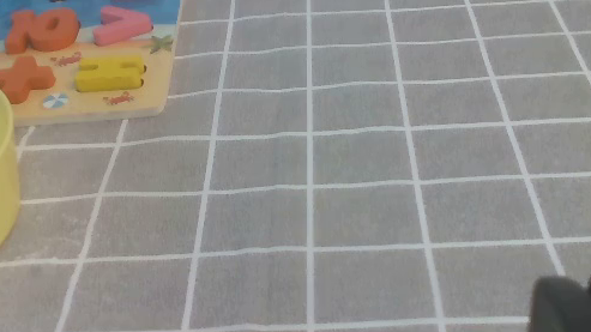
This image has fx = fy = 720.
Looking at the pink block, how wide is it? Use a full sentence.
Width-wise, the pink block comes in at 2.9 cm.
Find the distance between the pink block and the camera. Use a full sentence.
The pink block appears at a camera distance of 42.5 cm.
